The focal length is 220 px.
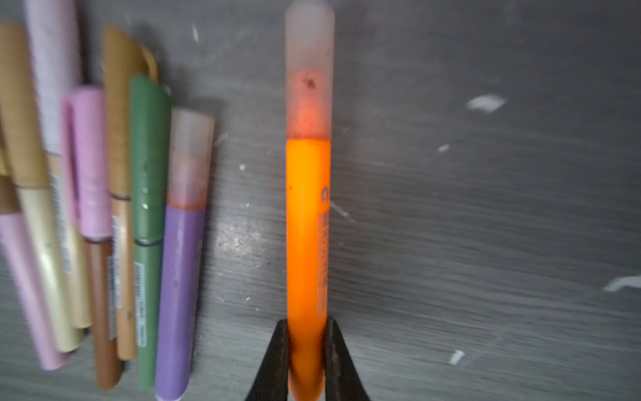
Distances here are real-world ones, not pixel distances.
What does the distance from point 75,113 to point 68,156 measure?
0.055ft

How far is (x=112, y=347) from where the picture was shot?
0.374 ft

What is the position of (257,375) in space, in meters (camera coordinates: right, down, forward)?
(-0.014, 0.047, 0.066)

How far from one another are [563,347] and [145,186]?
0.677ft

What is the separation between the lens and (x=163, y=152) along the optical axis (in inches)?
3.46

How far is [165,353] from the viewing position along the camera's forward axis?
10.7 centimetres

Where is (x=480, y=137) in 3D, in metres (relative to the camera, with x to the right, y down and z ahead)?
(0.072, -0.025, 0.094)

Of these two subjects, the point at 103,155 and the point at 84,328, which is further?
the point at 84,328

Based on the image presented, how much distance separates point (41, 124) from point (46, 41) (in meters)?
0.029

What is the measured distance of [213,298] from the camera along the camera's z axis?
115 mm

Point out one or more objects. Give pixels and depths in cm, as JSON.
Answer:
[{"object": "orange pen", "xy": [307, 226], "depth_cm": 7.4}, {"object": "purple pen", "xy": [180, 277], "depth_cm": 9.9}]

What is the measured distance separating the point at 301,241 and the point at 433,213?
0.065 metres

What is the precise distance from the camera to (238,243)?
10.8cm

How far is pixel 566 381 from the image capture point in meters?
0.115

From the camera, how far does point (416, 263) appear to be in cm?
10.6

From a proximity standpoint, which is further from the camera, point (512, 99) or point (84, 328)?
point (84, 328)

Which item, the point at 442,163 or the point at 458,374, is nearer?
the point at 442,163

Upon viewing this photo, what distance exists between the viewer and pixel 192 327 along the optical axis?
0.366 feet
